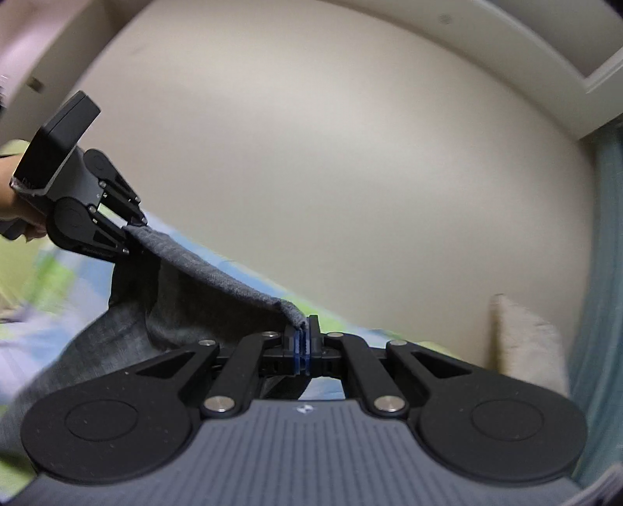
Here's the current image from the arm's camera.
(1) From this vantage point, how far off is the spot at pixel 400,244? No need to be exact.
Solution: 36 inches
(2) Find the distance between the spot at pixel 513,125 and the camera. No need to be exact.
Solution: 38 inches
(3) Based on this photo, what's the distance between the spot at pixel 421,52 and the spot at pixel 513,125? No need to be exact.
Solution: 21 inches
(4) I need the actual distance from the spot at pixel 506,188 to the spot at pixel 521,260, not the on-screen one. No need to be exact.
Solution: 12 inches
